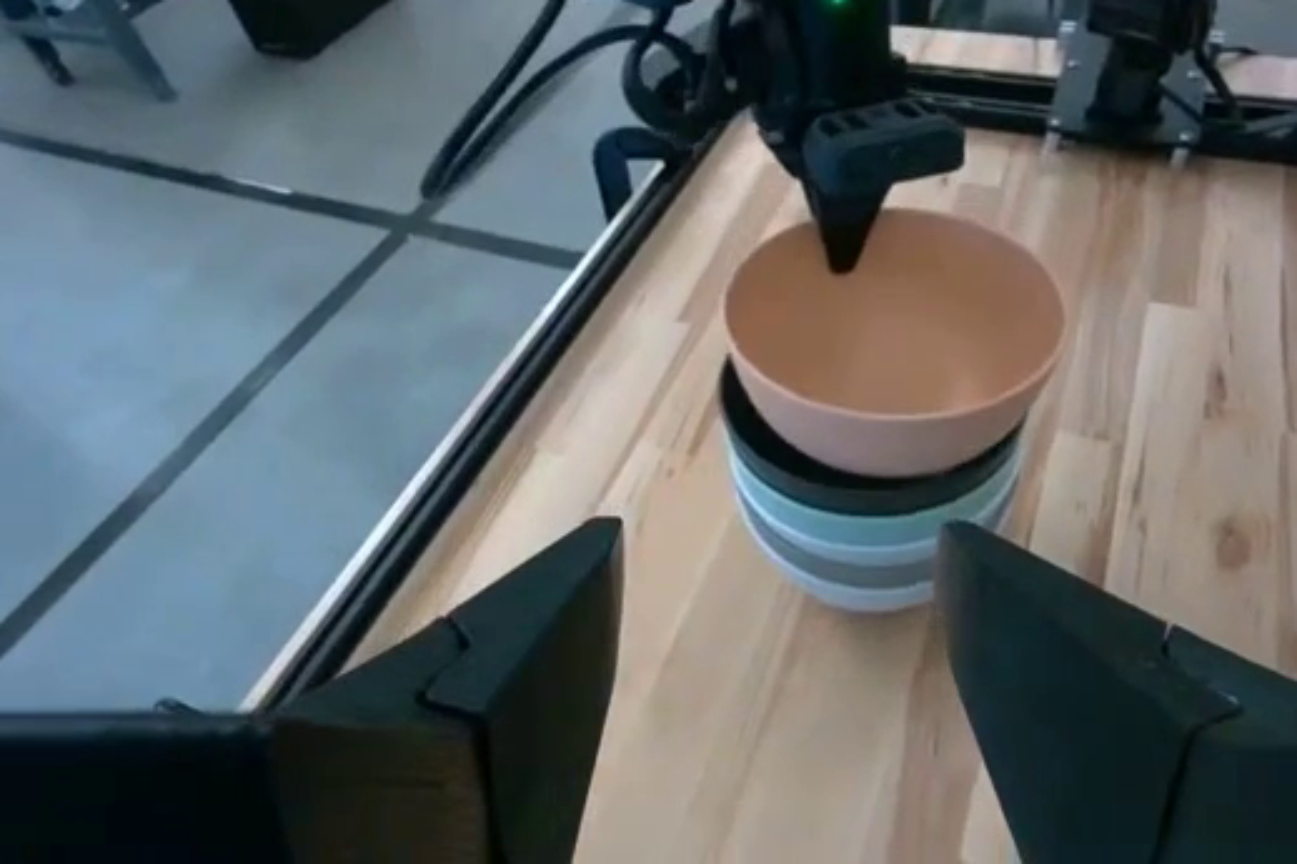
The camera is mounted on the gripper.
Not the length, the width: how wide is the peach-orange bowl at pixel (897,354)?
Roughly 0.142 metres.
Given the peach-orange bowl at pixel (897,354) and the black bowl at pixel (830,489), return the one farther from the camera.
The peach-orange bowl.
